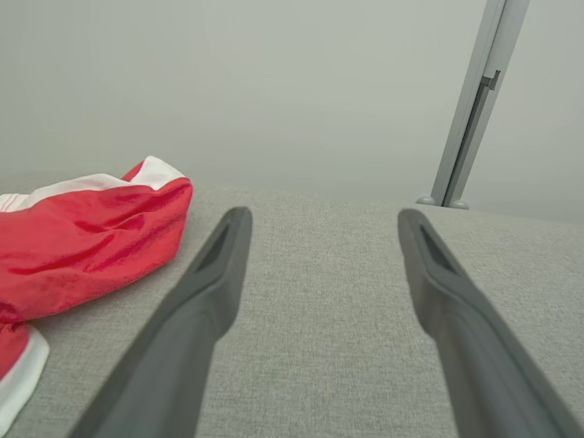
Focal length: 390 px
What is the distance between the camera and the point at 455,1?
Answer: 57.8 cm
So how far away from us is the point at 181,331 in this picture?
Answer: 7.2 cm
How far off is the point at 144,35 from the point at 439,149?
Answer: 56.4 cm
From this vantage point, how far off is the point at 264,140?
Answer: 73.6 cm
How far away from the viewer does the point at 537,41 sit?
Answer: 59.3 cm
Is the point at 366,129 nearer than 50 cm to the camera or not?
Answer: no
What distance is the point at 144,35 from the camera at?
Answer: 66.5 cm
Give me the depth of the point at 439,149.
Answer: 70.7 cm
